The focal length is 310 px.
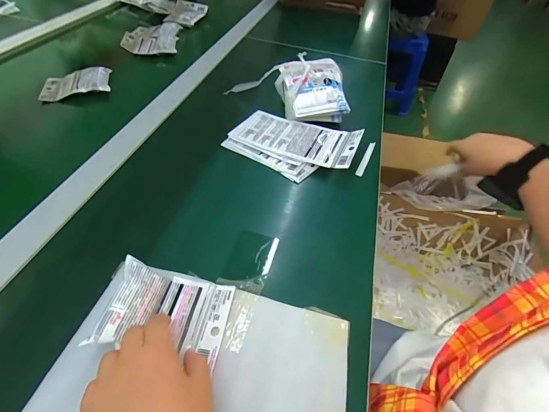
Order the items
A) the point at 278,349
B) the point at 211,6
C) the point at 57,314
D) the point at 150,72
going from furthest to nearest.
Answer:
the point at 211,6 → the point at 150,72 → the point at 57,314 → the point at 278,349

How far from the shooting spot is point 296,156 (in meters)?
0.507

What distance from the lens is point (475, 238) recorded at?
968 millimetres

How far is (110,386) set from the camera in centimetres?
22.5

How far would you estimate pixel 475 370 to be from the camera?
0.813ft

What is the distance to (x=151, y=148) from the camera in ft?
1.951

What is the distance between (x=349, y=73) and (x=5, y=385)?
0.997 metres

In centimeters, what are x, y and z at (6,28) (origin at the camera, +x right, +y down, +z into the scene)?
(-72.9, -48.4, 84.3)

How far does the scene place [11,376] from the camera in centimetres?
53.1

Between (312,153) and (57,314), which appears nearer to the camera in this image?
(312,153)

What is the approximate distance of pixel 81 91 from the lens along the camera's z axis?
0.603 meters

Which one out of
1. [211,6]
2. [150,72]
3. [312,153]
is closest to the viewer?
[312,153]

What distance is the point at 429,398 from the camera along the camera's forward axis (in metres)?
0.282

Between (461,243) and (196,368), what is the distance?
0.999 metres

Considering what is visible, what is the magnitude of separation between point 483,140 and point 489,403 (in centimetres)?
41.0

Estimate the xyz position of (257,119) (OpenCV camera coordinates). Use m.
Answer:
(-0.032, -0.161, 0.568)

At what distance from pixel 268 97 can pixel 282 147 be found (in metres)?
0.202

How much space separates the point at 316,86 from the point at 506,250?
2.672 ft

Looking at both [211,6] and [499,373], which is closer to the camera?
[499,373]

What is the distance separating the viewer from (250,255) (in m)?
0.667

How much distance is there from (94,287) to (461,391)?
2.131 ft

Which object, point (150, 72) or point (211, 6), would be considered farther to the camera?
point (211, 6)

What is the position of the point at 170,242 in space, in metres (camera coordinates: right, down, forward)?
(-0.225, 0.080, 0.663)
